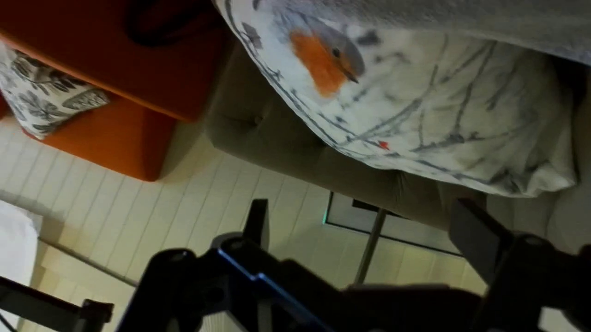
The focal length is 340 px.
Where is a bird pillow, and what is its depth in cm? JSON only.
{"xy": [416, 101], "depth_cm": 36.0}
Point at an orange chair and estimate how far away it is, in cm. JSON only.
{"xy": [129, 138], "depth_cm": 110.6}
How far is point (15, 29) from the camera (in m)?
0.625
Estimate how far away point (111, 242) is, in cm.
122.6
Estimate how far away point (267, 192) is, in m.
1.160
